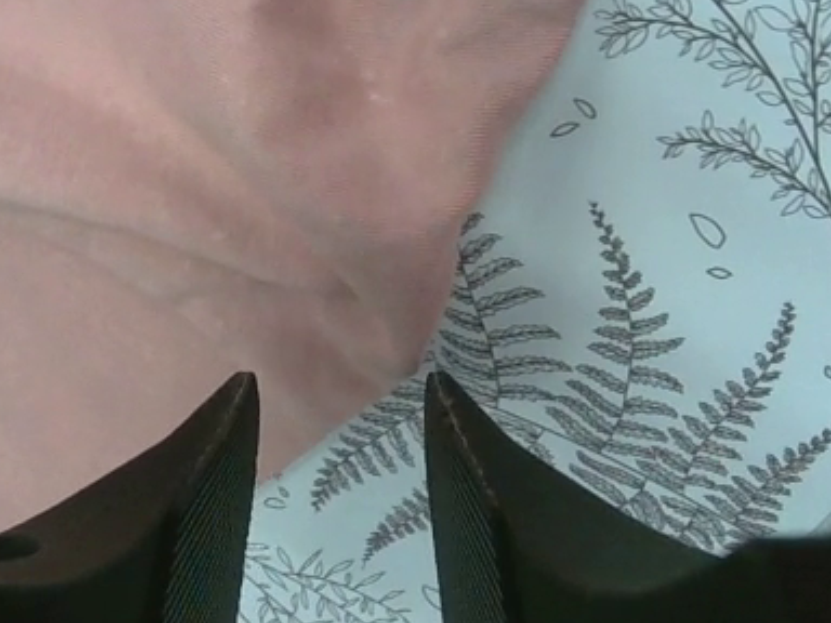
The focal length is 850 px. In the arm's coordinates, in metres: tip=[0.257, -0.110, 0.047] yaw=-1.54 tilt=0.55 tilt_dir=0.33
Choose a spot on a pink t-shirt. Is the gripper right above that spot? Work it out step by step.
Pink t-shirt: pixel (94, 83)
Where the gripper would land: (368, 321)
Error right in the image ≈ -0.059 m
Error up in the image ≈ 0.048 m
Image right, in the arm's axes = (cos(yaw), sin(yaw)) = (cos(-1.54), sin(-1.54)) = (0.031, -1.000)
Image up, in the arm's axes = (-sin(yaw), cos(yaw)) = (1.000, 0.031)
Move = error right * image right + error up * image up = -0.059 * (0.031, -1.000) + 0.048 * (1.000, 0.031) = (0.046, 0.060) m
New position = tip + move = (0.257, -0.110) + (0.046, 0.060) = (0.303, -0.050) m
Distance to move = sqrt(0.046^2 + 0.060^2) = 0.076 m
Lined up (within 0.02 m)? 0.076 >= 0.02, so no
